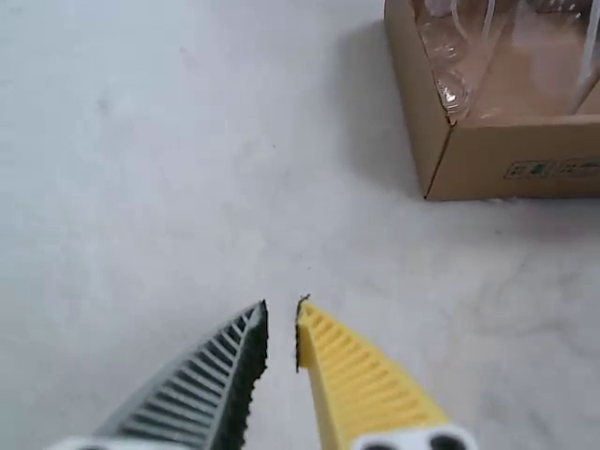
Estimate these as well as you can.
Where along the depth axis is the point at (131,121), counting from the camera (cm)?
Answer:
25.6 cm
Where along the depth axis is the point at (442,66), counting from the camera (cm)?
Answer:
25.1 cm
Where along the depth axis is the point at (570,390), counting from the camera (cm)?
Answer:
16.4 cm
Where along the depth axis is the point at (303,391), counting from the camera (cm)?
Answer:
17.0 cm
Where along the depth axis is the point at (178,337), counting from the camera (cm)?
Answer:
18.5 cm
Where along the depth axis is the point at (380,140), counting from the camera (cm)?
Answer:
23.7 cm
